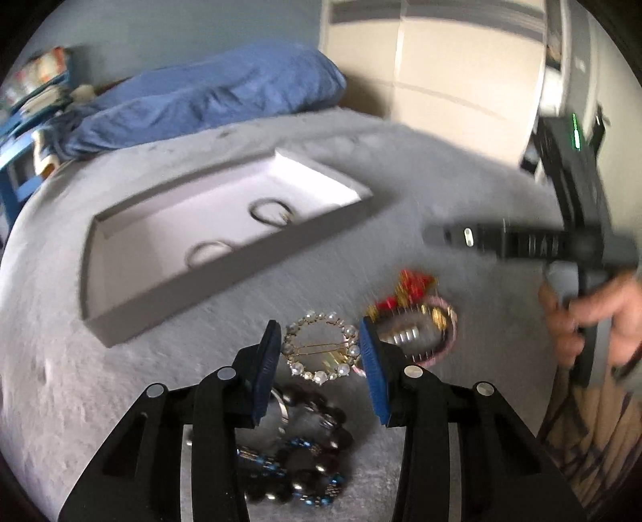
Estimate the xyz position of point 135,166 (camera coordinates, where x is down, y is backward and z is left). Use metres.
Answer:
(-0.233, -0.427, 0.441)

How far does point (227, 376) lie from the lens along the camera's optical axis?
2.89 inches

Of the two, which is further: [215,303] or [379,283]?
[379,283]

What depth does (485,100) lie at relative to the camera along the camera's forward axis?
0.832 m

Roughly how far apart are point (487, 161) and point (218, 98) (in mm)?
979

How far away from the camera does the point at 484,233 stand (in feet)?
0.421

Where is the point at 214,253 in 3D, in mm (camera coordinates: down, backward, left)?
(-11, -219, 102)

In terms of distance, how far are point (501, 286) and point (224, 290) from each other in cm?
26.5

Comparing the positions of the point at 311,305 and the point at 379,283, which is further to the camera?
the point at 379,283

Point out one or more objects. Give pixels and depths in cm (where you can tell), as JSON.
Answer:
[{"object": "silver ring-shaped bangle", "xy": [209, 254]}, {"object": "black hair tie", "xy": [271, 212]}, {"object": "dark bead bracelet", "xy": [317, 442]}, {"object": "grey bedspread", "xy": [441, 193], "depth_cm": 36.2}, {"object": "pearl circle brooch", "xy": [321, 348], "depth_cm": 11.7}]

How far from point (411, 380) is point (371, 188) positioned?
0.317 m

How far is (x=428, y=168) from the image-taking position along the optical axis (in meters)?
0.451

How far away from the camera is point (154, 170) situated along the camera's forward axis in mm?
397

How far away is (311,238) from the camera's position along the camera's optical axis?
22.5 centimetres

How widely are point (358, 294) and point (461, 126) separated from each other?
135.0 cm

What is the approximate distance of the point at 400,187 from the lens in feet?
1.175

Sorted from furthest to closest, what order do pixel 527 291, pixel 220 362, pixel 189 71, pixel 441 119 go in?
pixel 441 119, pixel 189 71, pixel 527 291, pixel 220 362

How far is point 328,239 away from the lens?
245 millimetres
